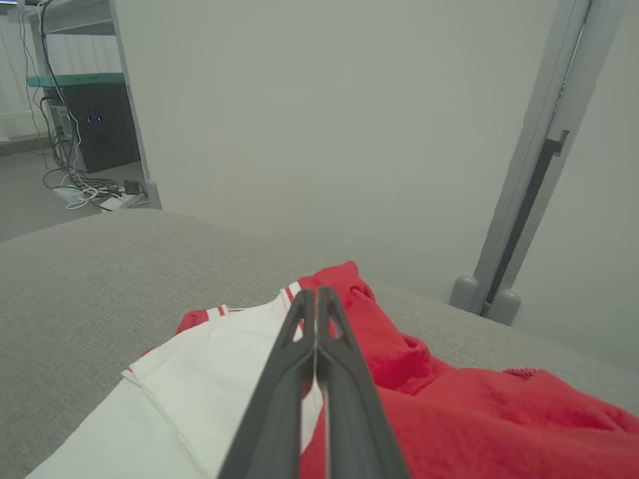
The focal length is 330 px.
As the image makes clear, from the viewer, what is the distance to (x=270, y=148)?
73.9cm

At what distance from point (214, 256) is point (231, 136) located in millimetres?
490

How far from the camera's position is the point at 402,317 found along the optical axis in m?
0.30

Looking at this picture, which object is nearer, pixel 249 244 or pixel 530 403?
pixel 530 403

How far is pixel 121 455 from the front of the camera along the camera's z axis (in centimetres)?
16.0

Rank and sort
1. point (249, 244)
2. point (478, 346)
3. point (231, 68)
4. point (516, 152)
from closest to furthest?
point (478, 346) → point (249, 244) → point (516, 152) → point (231, 68)

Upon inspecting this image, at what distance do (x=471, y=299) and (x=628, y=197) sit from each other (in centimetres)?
26.6

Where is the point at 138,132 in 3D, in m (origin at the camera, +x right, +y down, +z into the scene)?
(-0.536, -0.318, 0.972)

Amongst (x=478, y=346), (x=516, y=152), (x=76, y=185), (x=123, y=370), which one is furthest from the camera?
(x=76, y=185)

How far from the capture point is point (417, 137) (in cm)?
57.0

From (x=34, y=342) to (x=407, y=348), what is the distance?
0.28 m

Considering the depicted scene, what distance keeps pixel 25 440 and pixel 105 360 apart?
0.207 feet

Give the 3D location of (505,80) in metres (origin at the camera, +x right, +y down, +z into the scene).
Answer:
(0.263, -0.225, 0.483)

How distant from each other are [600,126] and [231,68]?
2.175 feet

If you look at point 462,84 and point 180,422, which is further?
point 462,84

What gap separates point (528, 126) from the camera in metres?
0.49

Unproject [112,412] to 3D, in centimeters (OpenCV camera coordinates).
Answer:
(-12.5, 10.4, 18.3)

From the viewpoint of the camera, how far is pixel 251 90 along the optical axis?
2.341ft

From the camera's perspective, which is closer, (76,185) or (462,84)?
(462,84)

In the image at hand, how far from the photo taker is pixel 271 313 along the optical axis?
0.24 metres

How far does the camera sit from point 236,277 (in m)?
0.34

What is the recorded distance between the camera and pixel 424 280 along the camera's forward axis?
2.132 feet

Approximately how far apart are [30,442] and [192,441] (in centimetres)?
9.8
